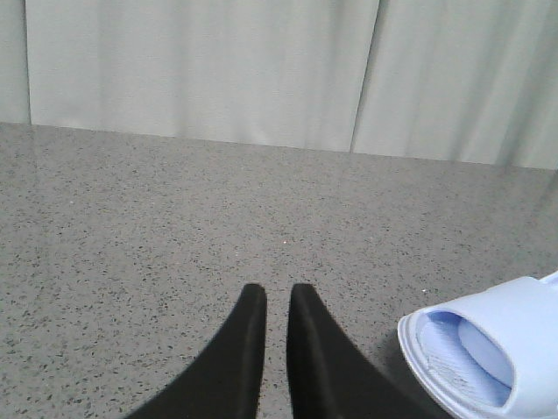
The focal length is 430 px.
distance camera pixel (45, 262)
Use mm.
=> 328 mm from the camera.
distance camera pixel (112, 103)
Use mm.
=> 541 mm from the camera.
distance camera pixel (64, 216)
Use mm.
=> 383 mm from the camera.
distance camera pixel (215, 107)
Use mm.
=> 582 mm from the camera.
distance camera pixel (275, 376)
Use mm.
=> 273 mm from the camera.
